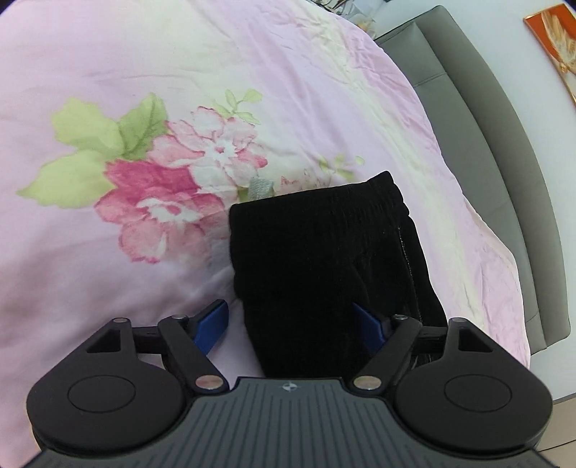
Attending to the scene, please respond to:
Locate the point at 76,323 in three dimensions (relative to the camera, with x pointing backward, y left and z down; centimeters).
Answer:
(-7.7, 8.5, 3.4)

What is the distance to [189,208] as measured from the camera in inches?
5.36

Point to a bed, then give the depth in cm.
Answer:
(251, 64), 21.8 cm

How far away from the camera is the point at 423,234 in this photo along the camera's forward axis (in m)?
0.428

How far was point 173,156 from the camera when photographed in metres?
0.136

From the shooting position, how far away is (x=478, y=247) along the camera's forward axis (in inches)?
31.77

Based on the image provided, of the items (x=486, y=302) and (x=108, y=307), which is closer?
(x=108, y=307)

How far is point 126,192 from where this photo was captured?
0.111 m

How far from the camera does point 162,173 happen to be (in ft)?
0.423

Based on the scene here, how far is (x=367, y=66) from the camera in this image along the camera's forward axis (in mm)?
581

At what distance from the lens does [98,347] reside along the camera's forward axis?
0.069 meters

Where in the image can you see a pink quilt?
(90, 54)

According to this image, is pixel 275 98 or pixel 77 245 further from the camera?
pixel 275 98

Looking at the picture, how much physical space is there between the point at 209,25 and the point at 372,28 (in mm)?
1278

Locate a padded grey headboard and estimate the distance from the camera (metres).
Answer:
[485,126], 0.870 metres

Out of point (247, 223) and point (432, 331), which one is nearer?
point (432, 331)

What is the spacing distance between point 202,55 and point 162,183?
0.426 feet

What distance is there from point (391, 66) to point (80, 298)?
85.9 centimetres

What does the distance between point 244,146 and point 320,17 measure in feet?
1.726

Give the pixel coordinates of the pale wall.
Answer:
(485, 21)

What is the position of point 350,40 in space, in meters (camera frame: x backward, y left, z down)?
(-0.553, -0.157, -0.523)
